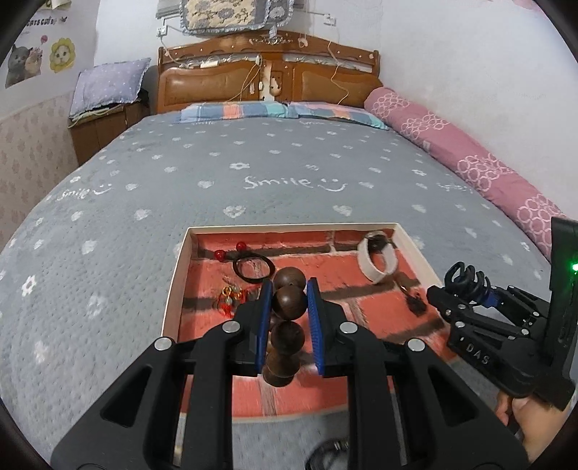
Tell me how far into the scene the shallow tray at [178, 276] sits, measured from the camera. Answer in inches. 9.1
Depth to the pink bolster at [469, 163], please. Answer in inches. 26.6
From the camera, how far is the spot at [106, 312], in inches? 7.7
